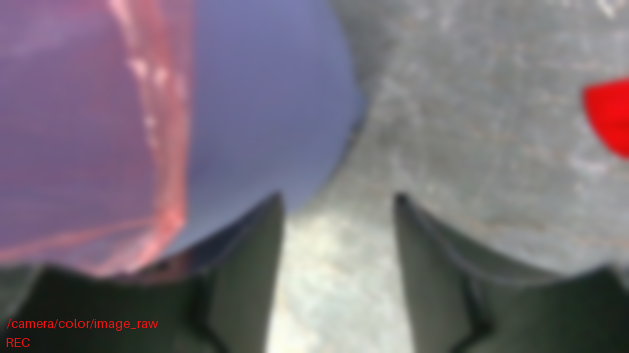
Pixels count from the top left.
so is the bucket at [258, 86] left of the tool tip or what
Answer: Yes.
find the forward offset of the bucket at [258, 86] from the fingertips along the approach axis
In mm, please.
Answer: 34
